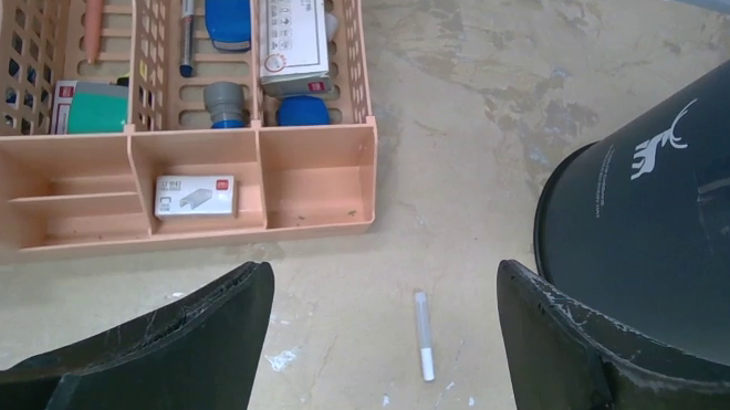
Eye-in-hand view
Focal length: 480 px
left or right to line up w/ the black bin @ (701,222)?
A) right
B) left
A
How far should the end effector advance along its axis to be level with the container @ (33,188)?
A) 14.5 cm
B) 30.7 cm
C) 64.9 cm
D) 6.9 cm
A
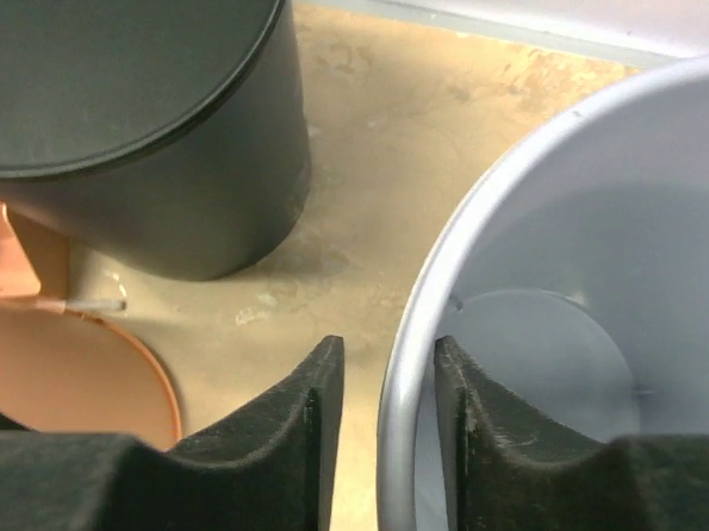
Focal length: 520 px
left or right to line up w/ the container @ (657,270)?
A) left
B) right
B
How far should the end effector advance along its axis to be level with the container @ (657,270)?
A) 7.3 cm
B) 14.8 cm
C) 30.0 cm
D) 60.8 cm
A
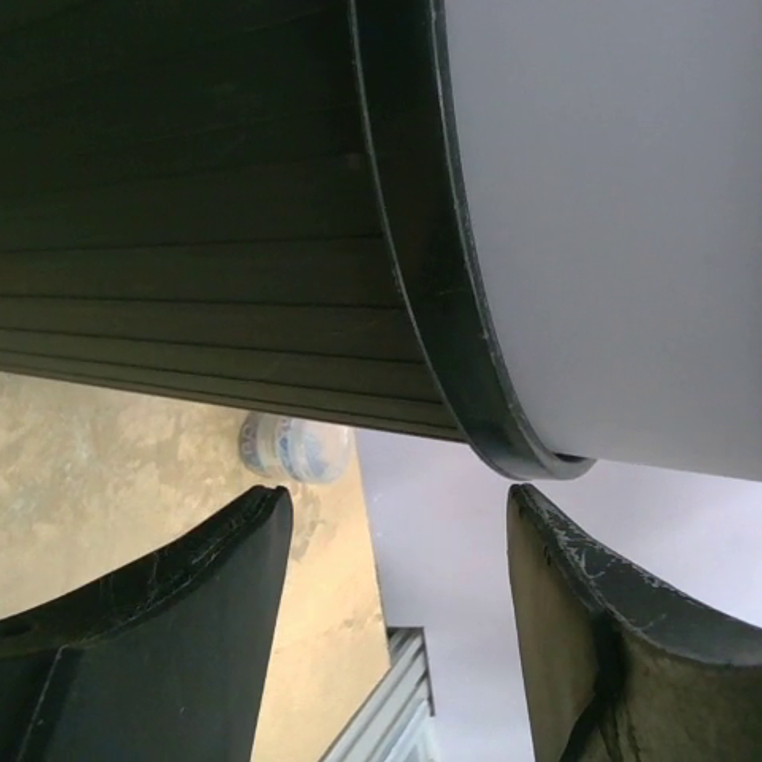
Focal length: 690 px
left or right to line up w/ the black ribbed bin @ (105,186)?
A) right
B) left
B
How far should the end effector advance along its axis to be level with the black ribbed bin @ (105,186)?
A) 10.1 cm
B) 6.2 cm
B
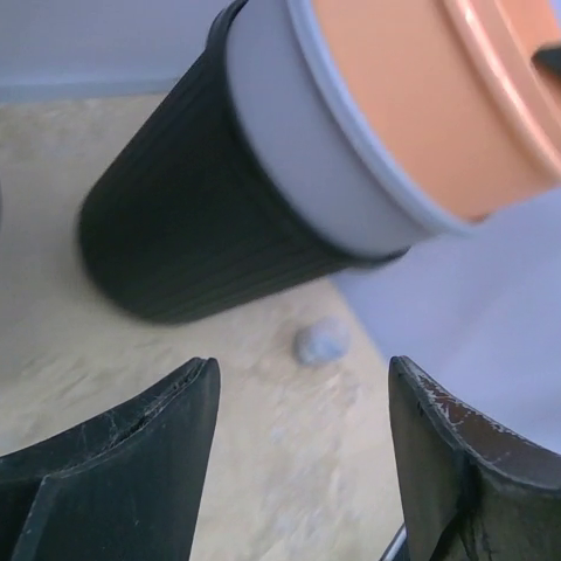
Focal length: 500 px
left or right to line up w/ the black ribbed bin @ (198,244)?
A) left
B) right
A
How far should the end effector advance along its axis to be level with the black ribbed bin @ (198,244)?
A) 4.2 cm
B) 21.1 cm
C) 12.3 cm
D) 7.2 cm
B
